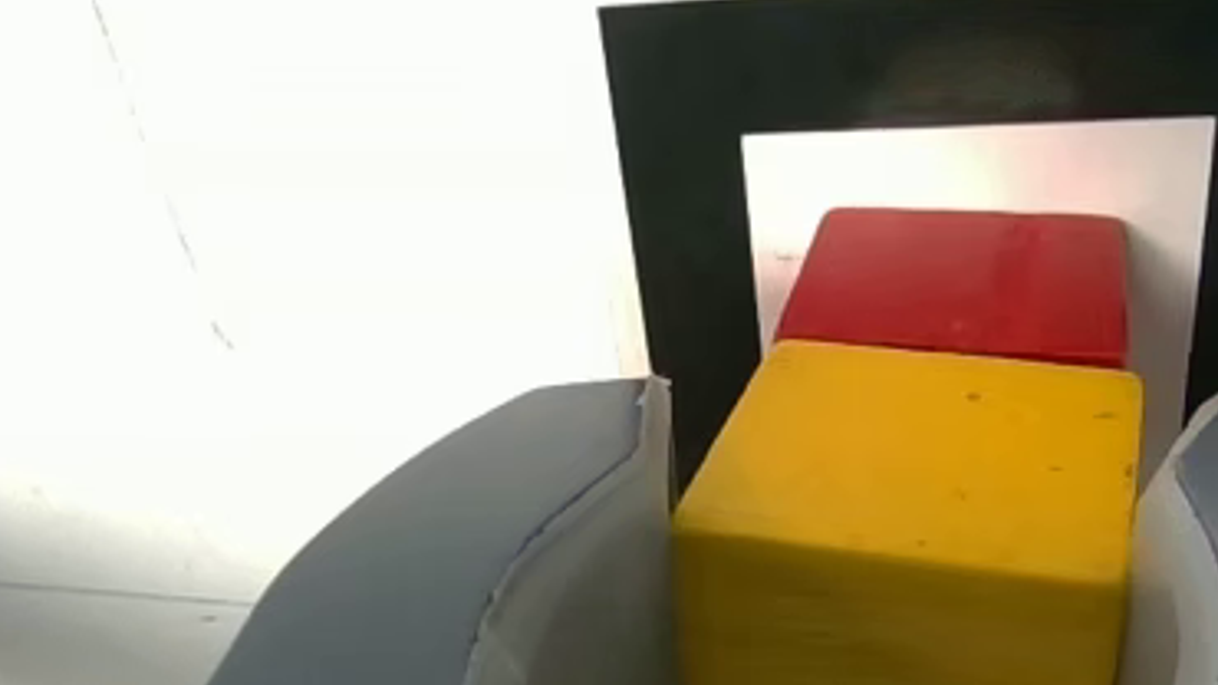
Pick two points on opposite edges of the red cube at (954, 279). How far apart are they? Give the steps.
Physical size ≈ 3.9 cm
Opposite edges: (800, 267), (1128, 293)
Size in pixels = √((1128 − 800)² + (293 − 267)²) = 329 px
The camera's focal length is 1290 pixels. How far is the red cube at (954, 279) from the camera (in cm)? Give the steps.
Distance from the camera = focal length × physical size ÷ size in pixels = 1290 × 3.9 ÷ 329 = 15.3 cm
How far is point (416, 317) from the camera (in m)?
0.209
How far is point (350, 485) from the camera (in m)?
0.234
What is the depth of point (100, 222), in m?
0.215
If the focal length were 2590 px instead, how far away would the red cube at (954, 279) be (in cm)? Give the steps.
Distance from the camera = focal length × physical size ÷ size in pixels = 2590 × 3.9 ÷ 329 = 30.7 cm
